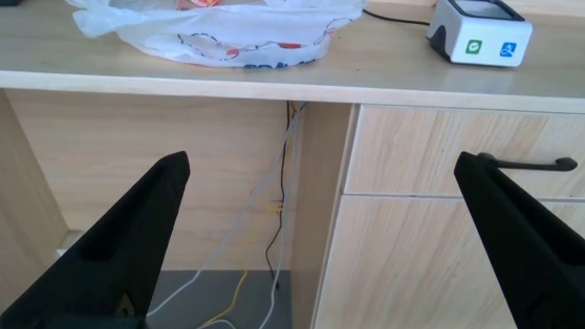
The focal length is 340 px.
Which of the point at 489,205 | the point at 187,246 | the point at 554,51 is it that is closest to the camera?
the point at 489,205

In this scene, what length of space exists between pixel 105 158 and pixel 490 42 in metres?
0.965

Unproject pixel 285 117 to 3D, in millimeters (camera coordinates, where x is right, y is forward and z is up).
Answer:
(-16, 898, 119)

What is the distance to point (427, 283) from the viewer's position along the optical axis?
22.86 inches

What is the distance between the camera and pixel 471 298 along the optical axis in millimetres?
611

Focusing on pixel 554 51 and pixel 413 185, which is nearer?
pixel 413 185

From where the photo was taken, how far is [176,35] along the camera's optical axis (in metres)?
0.367

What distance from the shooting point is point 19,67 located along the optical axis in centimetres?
35.5

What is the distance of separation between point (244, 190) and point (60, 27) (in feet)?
2.132

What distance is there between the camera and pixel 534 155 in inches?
16.86

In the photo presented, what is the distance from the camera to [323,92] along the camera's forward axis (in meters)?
0.364

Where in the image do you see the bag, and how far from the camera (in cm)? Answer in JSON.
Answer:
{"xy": [226, 23], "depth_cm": 37.2}

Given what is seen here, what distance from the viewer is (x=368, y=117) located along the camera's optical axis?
0.387 m

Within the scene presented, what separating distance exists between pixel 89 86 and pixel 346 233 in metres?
0.371

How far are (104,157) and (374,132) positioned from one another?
0.858 meters

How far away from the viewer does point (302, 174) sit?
859mm

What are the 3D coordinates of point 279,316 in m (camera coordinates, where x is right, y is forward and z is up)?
(-0.042, 1.133, -0.515)

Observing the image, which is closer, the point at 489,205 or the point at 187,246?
the point at 489,205
